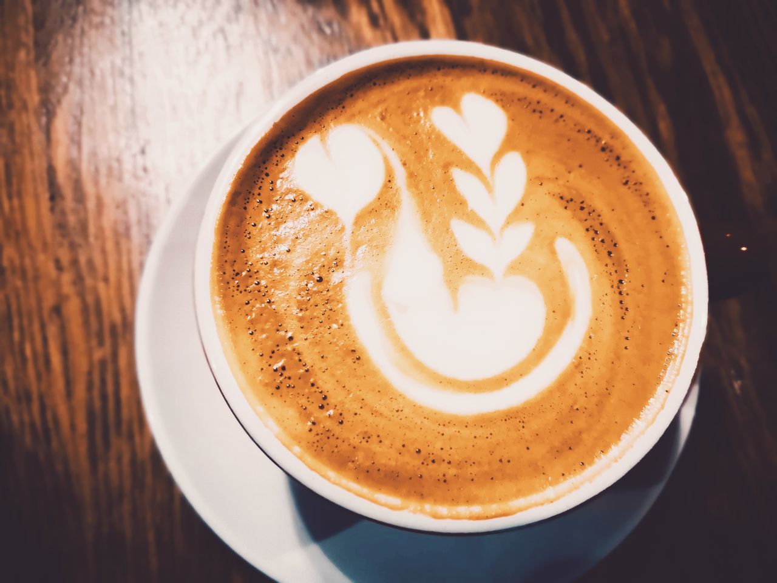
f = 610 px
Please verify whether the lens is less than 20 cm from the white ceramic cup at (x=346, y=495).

yes

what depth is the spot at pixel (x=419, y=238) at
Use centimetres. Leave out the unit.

12.7

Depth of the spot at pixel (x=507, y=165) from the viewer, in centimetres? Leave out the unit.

13.0

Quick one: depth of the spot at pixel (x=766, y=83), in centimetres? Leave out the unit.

16.7

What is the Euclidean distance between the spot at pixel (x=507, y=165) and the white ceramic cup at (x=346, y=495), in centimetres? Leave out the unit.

7.4

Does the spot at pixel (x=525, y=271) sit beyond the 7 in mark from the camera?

no

